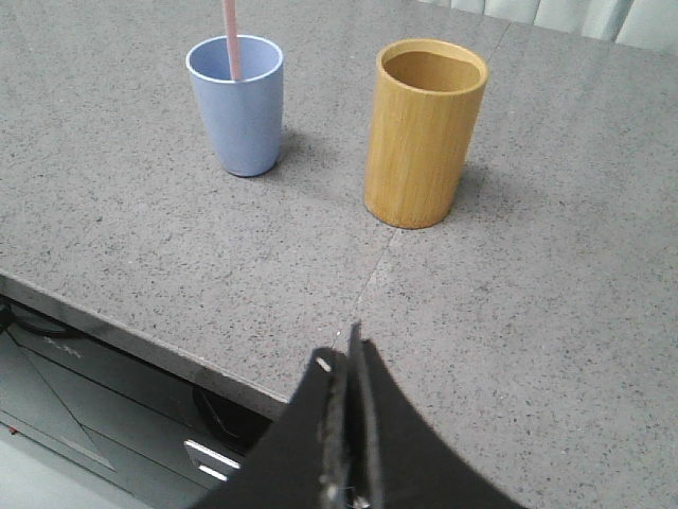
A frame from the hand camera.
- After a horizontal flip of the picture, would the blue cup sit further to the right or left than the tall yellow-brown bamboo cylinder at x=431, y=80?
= right
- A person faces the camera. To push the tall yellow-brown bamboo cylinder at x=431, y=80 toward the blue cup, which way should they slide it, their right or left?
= right
